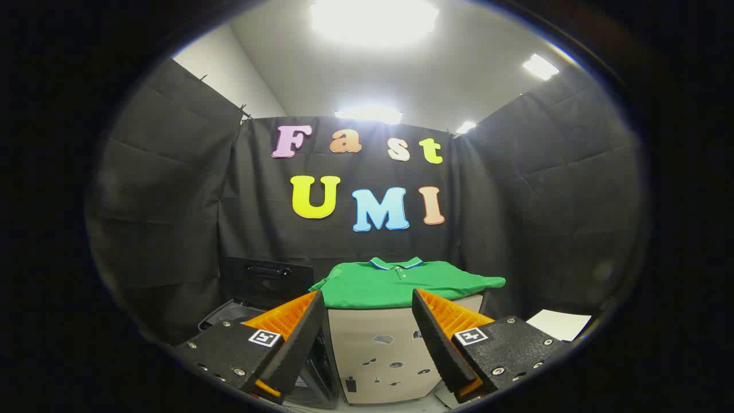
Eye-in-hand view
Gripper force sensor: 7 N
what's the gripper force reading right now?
The gripper force reads 7 N.
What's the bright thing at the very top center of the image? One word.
Light
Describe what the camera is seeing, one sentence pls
A wide fisheye view past two gripper fingers shows a green polo shirt laid out on a light-colored surface, with black curtains and colorful letters behind it.
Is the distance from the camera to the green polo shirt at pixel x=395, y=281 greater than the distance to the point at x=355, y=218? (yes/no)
No.
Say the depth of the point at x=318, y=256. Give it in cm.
From where the picture was taken, the point at x=318, y=256 is about 105.5 cm away.
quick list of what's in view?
Gripper fingers, a green polo shirt, a light cabinet, colorful letters, black curtains and ceiling lights.
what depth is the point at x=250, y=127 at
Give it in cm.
From the viewpoint of this photo, the point at x=250, y=127 is 106.3 cm away.
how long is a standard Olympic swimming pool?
50 meters
